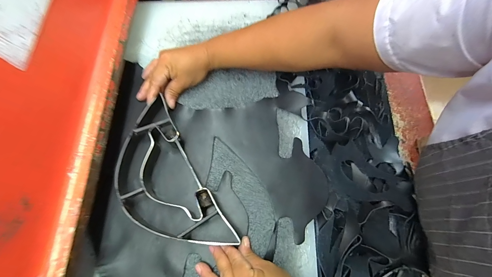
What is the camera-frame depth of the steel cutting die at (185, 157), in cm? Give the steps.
Edge pixels: (155, 98), (235, 245)
Actual size across the line of sight ~ 25.2 cm
Size in pixels = sqrt((235 - 155)**2 + (245 - 98)**2) = 167 px
Focal length ~ 240 px
Distance = focal length * actual size / size in pixels = 240 * 25.2 / 167 = 36.2 cm
